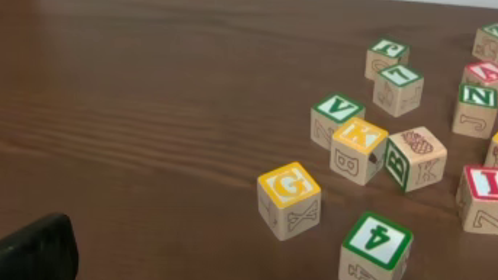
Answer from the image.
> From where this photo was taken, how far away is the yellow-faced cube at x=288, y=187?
28.7 centimetres
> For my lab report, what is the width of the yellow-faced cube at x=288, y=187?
4.0 centimetres
